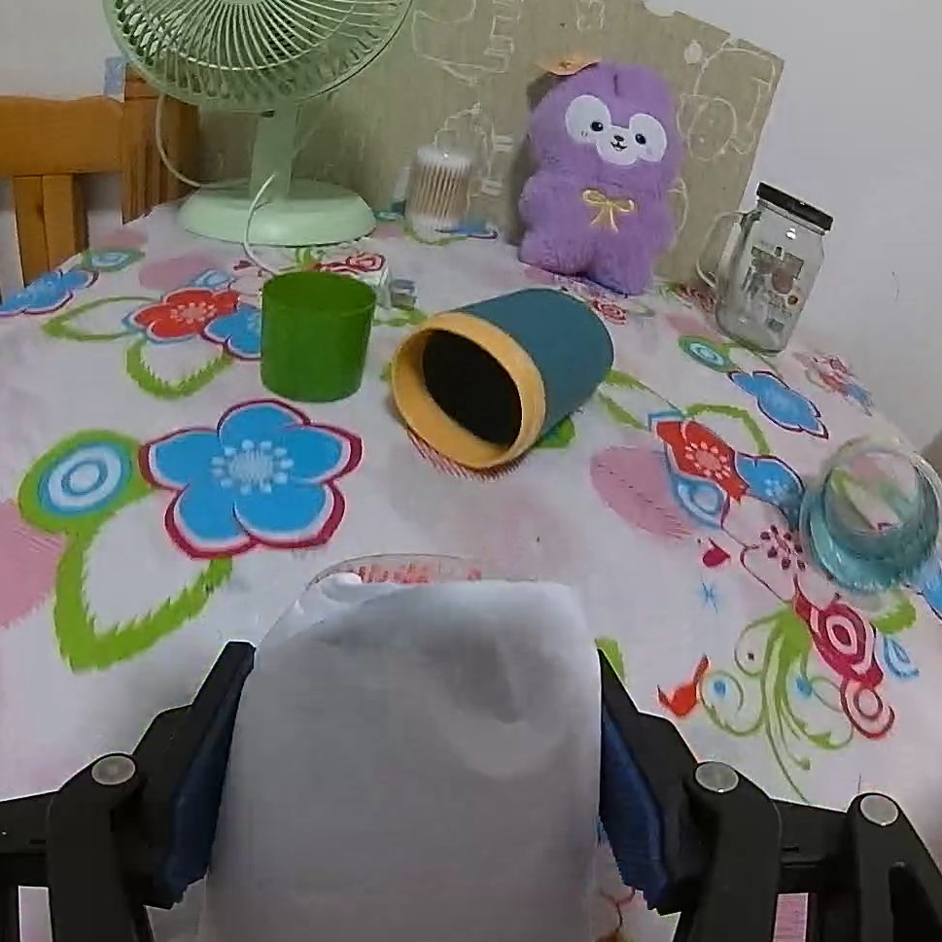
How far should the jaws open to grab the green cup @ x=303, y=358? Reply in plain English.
Width-wise, the green cup @ x=303, y=358 comes in at 48mm.

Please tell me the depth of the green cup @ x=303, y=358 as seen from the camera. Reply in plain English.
The green cup @ x=303, y=358 appears at a camera distance of 255mm.

